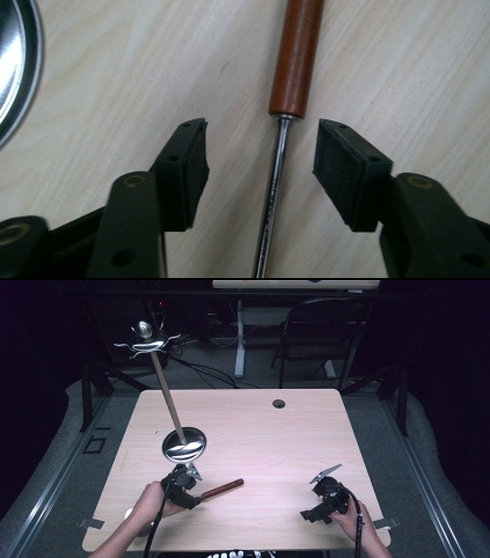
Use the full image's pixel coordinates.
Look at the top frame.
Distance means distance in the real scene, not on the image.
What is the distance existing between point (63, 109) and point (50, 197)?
0.156 ft

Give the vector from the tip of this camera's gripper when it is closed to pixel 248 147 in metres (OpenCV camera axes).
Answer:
(-0.008, 0.002, 0.019)

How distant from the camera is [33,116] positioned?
135mm

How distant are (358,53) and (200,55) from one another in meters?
0.083

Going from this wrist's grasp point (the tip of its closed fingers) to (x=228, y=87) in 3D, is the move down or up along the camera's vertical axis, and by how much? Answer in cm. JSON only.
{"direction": "up", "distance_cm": 2.9}

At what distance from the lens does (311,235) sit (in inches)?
5.02

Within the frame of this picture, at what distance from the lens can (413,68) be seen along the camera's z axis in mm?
130

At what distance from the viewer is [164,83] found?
0.134 m

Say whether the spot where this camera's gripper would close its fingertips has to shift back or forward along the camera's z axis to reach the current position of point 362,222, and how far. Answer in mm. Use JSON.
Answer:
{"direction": "back", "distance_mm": 33}

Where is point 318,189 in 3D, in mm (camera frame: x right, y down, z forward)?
(38, 26, 129)

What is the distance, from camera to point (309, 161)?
129 millimetres

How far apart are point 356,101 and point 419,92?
1.28 inches

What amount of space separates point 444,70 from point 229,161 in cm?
12.1

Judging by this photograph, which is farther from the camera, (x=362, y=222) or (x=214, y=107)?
(x=214, y=107)

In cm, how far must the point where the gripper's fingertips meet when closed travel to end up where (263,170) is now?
2.3

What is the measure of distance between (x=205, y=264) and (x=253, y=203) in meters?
0.040

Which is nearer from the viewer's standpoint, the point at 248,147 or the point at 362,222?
the point at 362,222

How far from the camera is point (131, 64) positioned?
135 mm

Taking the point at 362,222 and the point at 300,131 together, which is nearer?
the point at 362,222

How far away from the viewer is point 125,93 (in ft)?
0.440

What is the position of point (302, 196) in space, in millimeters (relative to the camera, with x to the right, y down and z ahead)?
(29, 29, 129)

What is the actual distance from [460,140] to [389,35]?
0.213ft

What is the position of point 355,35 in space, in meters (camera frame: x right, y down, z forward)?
(0.058, -0.055, 0.131)

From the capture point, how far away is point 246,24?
0.133 m

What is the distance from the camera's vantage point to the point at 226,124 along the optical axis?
132 mm
